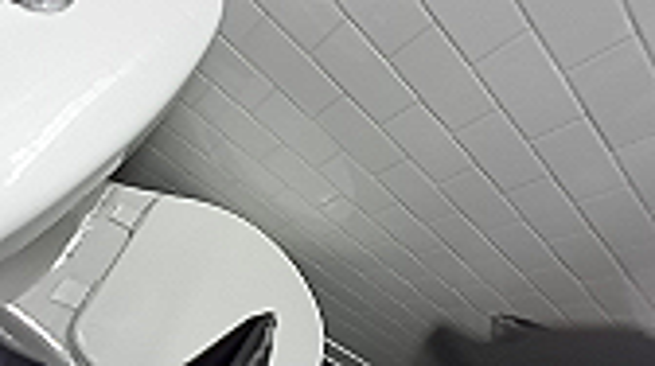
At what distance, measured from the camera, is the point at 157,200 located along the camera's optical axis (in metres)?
0.635

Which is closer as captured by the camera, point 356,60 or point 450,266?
point 356,60

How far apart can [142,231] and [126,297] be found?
112mm

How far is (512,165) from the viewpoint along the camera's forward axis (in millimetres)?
539

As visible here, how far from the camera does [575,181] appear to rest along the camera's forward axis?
20.76 inches

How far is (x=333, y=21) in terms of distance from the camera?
46.2cm

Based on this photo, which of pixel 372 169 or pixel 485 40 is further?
pixel 372 169

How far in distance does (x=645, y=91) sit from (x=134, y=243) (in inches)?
29.87

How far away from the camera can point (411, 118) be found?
52.7 centimetres

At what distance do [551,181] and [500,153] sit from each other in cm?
9.4

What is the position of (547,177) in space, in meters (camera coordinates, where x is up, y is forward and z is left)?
(0.024, 0.535, -0.346)

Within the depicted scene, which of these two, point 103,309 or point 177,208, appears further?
point 177,208

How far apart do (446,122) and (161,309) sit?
54.1 centimetres

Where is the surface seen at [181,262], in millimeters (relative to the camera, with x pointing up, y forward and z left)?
(-125, 618, 250)

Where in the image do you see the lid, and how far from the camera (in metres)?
[185,282], 0.611 metres

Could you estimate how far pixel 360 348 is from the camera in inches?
44.23

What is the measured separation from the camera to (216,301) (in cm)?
62.7

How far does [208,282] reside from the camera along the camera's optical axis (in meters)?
0.631
